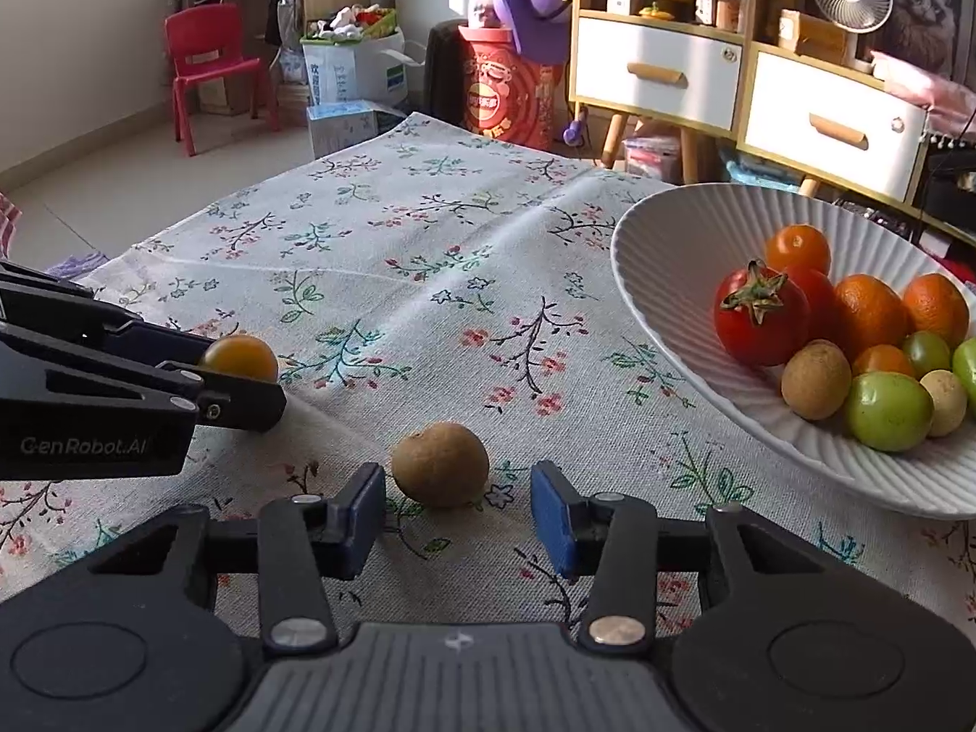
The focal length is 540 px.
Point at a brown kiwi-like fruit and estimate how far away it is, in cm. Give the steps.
Position in the image: (438, 463)
Endpoints: (400, 488), (484, 447)
Size in the image = sqrt((484 - 400)^2 + (488 - 447)^2) = 93 px
Physical size ≈ 2.7 cm
Distance = focal length * physical size / size in the image = 540 * 2.7 / 93 = 15.7 cm
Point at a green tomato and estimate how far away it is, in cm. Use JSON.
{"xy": [889, 411], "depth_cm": 12.8}
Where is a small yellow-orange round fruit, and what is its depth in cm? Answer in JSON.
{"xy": [241, 355], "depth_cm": 17.7}
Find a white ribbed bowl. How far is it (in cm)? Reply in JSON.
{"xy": [676, 243], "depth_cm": 21.6}
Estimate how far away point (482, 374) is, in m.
0.204
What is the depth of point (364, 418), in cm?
18.7
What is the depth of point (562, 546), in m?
0.096
